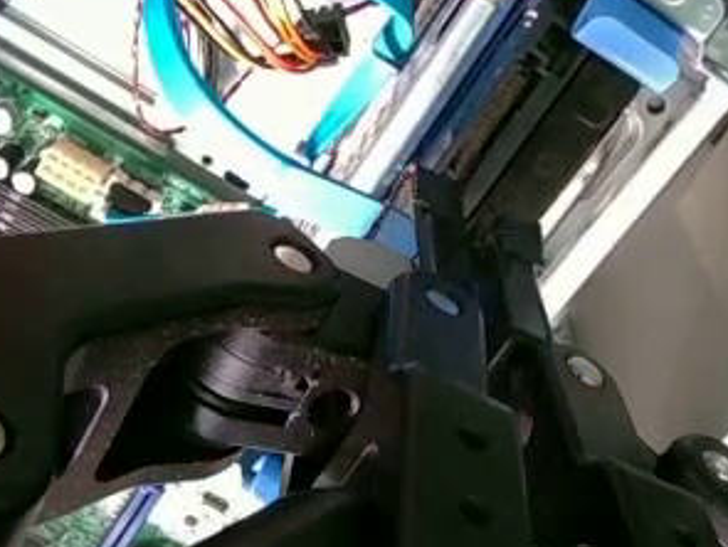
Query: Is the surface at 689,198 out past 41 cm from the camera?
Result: no
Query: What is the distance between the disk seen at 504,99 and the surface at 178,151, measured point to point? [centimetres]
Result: 18.5 cm
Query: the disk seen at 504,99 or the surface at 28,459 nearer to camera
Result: the surface at 28,459
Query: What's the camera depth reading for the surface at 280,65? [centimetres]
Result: 25.6 cm
